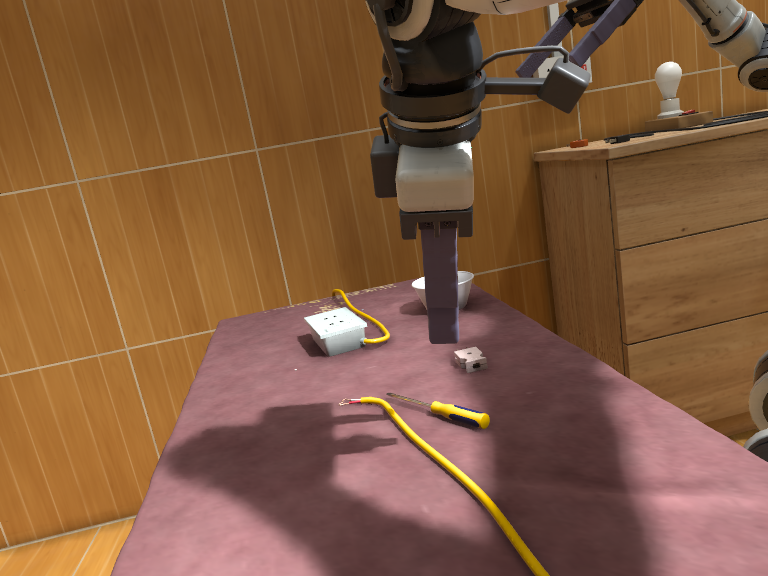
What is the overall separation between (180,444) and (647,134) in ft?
3.69

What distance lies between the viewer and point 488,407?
600 mm

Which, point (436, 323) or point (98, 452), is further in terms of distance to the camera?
point (98, 452)

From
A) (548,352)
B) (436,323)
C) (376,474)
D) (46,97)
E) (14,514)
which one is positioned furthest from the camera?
(14,514)

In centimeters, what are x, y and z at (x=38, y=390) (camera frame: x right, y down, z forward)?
(-82.5, 24.5, 137.0)

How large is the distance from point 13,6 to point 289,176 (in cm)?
66.2

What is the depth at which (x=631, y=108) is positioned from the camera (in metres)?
1.48

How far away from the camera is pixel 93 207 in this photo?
1.31 meters

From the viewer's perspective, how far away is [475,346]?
779 mm

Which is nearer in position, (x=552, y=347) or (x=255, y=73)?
(x=552, y=347)

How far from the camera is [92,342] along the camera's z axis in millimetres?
1369

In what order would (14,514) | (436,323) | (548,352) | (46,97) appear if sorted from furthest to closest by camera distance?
(14,514), (46,97), (548,352), (436,323)

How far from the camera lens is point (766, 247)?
1.24 metres

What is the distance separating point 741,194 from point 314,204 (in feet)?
3.08

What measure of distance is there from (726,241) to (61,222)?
146.5cm

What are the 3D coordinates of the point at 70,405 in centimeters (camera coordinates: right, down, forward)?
(-76.0, 28.5, 139.0)

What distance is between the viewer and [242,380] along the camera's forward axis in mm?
811

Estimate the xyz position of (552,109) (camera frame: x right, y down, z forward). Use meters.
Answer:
(0.424, -0.450, 1.445)

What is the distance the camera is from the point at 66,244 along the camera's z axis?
51.79 inches

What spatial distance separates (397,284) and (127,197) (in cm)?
65.8

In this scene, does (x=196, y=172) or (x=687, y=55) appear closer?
(x=196, y=172)

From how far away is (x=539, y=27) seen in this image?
139.8cm

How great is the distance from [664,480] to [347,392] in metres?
0.37
